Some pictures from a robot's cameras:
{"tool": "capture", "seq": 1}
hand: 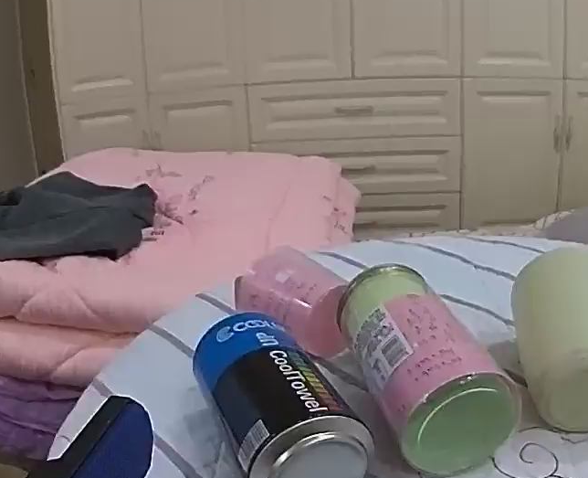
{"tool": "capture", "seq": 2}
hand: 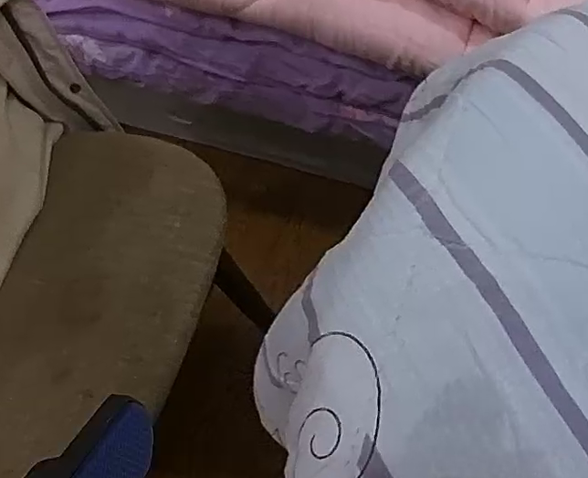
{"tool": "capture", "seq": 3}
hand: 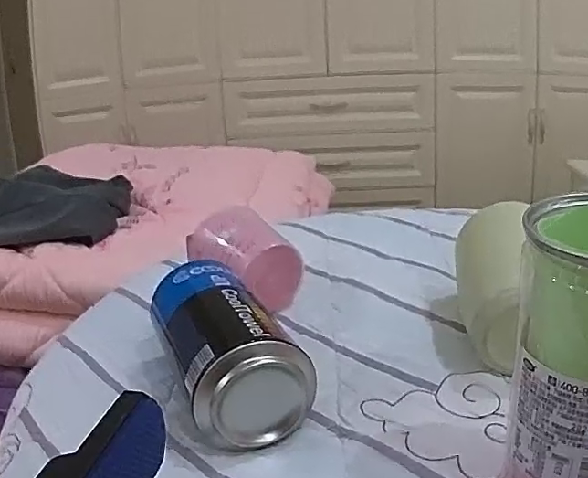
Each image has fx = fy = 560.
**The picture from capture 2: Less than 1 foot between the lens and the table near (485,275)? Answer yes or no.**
Yes

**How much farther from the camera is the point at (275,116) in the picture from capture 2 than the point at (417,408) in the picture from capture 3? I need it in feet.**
1.9 feet

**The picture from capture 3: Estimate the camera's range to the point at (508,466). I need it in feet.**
0.7 feet

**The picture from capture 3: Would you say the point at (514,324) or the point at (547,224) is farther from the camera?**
The point at (514,324)

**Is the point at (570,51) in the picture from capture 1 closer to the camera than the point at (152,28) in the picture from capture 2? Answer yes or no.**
No

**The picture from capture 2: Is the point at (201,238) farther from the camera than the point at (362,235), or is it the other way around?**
The point at (201,238)

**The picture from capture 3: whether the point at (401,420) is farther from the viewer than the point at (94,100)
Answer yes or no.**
No

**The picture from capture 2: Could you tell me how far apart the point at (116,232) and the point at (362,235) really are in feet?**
1.3 feet

